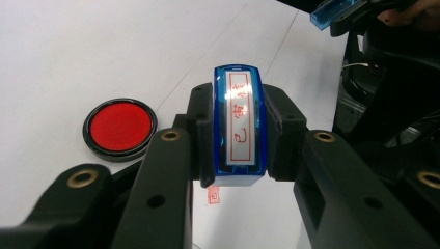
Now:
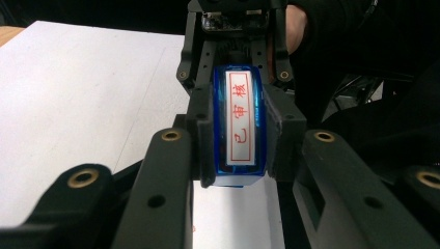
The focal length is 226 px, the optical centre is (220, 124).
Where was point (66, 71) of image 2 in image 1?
out of view
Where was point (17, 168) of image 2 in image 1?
[71, 71]
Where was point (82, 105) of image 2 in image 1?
[147, 33]
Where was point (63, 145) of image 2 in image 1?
[118, 65]
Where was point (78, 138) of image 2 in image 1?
[133, 63]
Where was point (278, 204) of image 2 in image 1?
hidden
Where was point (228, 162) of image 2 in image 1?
moved
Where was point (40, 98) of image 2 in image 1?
[111, 12]
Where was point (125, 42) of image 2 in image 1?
out of view
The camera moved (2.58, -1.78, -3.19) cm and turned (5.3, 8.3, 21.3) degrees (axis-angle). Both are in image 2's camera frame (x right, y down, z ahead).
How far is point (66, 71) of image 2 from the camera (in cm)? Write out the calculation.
Match in image 1: out of view, so can't triangulate
Depth ~ 39.3 cm
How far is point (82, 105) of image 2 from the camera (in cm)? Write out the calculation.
Match in image 1: (147, 33)
Lens distortion: small
With the camera's turn undone = (147, 33) rotated by (-5.3, -8.3, -21.3) degrees = (86, 90)
Shift in y = 90 - 105 = -15 px
Pixels from centre = 90 - 124 = -34 px
Depth = (focal length * move down - pixels from centre * move ahead) / shift = (226 * (-1.78) - (-34) * (-3.19)) / (-15) = (-402.28 - 108.46) / (-15) = -510.74 / (-15) = 34.0 cm
